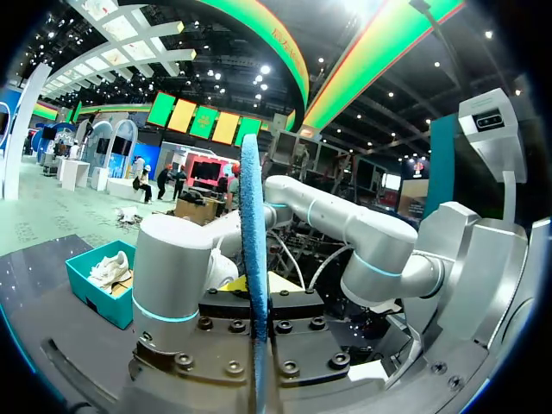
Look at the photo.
Please report the distance between the lens and the spot at (x=267, y=168).
Around 8.1 feet.

If I'm looking through this camera, how far away is the spot at (x=146, y=178)?
Around 14.2 feet.

How far does the spot at (x=329, y=293) lie from the point of view of this shot?
Around 7.8 feet.

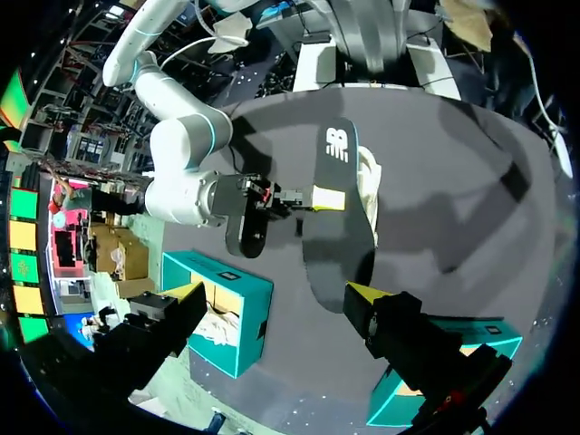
Please report the distance between the lens and the spot at (x=332, y=156).
Around 0.8 feet.

If I'm looking through this camera, how far away is the spot at (x=214, y=82)?
Around 6.3 feet.

How far does the spot at (x=309, y=140) lie from the point of view of this shot?
Around 1.7 feet.

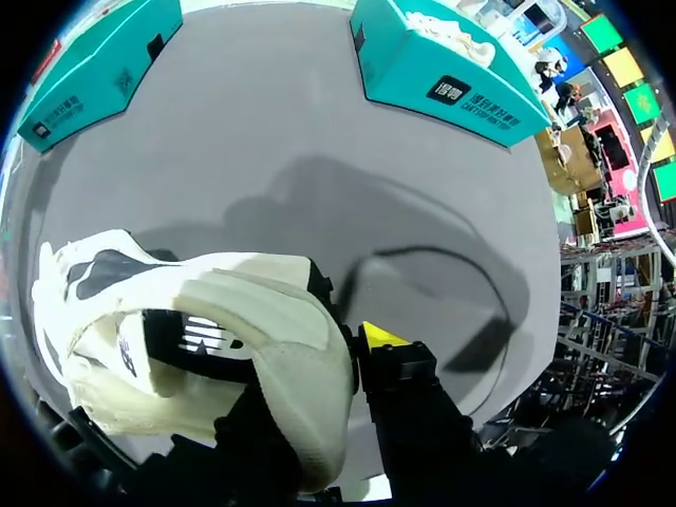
Please report the distance between the lens and the spot at (x=468, y=379).
Around 0.9 feet.

If I'm looking through this camera, how far away is the spot at (x=397, y=306)?
Around 0.8 feet.

How far does the spot at (x=289, y=217) lie from the point of view of this shot?
Around 0.8 feet.

